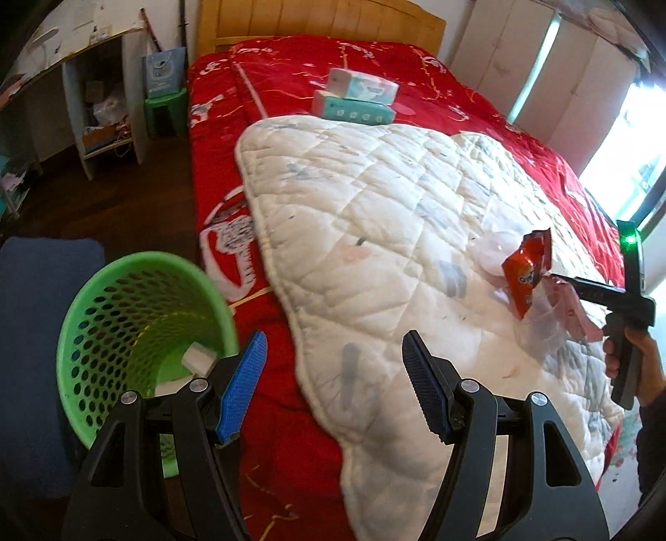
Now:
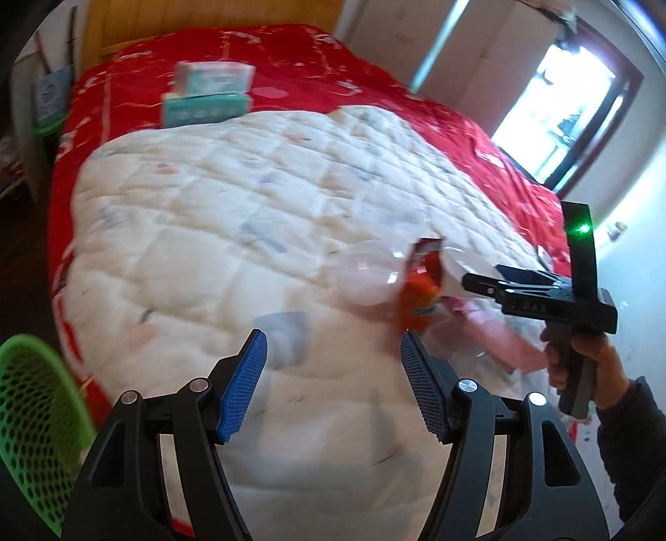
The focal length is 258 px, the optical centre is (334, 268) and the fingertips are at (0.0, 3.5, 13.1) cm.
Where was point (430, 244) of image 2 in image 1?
[533, 235]
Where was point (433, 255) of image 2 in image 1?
[535, 241]
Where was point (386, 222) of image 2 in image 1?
[503, 228]
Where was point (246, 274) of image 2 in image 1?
[427, 234]
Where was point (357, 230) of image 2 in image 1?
[485, 228]
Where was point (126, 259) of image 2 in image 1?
[332, 202]
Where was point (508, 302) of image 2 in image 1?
[578, 289]
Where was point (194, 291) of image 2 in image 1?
[399, 233]
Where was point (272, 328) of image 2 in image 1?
[447, 270]
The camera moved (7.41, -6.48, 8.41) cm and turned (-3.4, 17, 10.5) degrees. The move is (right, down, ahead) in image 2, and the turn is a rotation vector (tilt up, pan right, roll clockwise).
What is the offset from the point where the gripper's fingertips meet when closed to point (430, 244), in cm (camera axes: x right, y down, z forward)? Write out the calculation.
In image 1: (533, 235)
Lens distortion: too large to triangulate
Depth ≈ 17.8 cm
Right of the camera ≈ 7.0 cm
Down from the camera ≈ -1.7 cm
Offset = (right, down, depth) − fingertips = (7.0, -1.7, 17.8) − (0.0, 3.5, 13.1) = (7.0, -5.2, 4.7) cm
Between the fingers? no
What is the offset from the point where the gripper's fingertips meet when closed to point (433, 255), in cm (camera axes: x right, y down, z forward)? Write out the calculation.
In image 1: (535, 241)
Lens distortion: too large to triangulate
Depth ≈ 17.4 cm
Right of the camera ≈ 7.1 cm
Down from the camera ≈ -0.9 cm
Offset = (right, down, depth) − fingertips = (7.1, -0.9, 17.4) − (0.0, 3.5, 13.1) = (7.1, -4.4, 4.3) cm
Between the fingers? no
